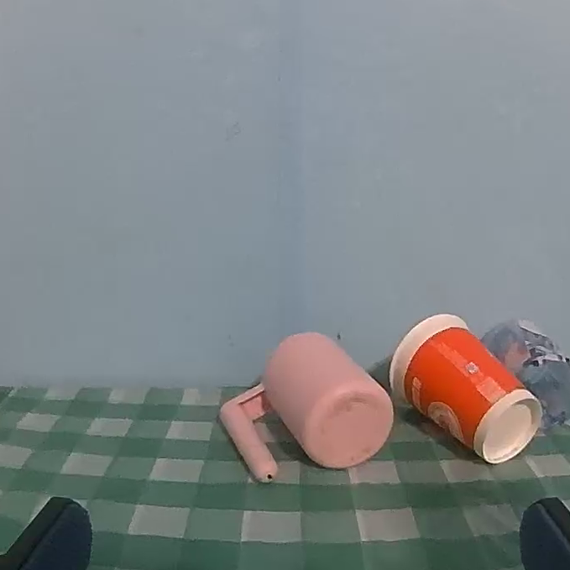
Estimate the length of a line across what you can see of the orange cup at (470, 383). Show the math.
Physical size ≈ 6.7 cm
Endpoints: (440, 425), (491, 355)
Size in the image = √((491 - 440)² + (425 - 355)²) = 87 px
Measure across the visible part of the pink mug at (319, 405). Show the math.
Physical size ≈ 10.7 cm
Endpoints: (254, 475), (359, 365)
Size in the image = √((359 - 254)² + (475 - 365)²) = 152 px
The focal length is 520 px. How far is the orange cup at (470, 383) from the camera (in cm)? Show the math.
Depth = focal length × physical size / size in the image = 520 × 6.7 / 87 = 40.0 cm
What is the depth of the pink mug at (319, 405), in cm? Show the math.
Depth = focal length × physical size / size in the image = 520 × 10.7 / 152 = 36.6 cm
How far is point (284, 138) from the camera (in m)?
0.426
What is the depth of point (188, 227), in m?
0.449
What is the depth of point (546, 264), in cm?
48.0
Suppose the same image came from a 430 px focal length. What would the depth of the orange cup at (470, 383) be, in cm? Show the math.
Depth = focal length × physical size / size in the image = 430 × 6.7 / 87 = 33.1 cm
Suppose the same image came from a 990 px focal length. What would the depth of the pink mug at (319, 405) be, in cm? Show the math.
Depth = focal length × physical size / size in the image = 990 × 10.7 / 152 = 69.7 cm
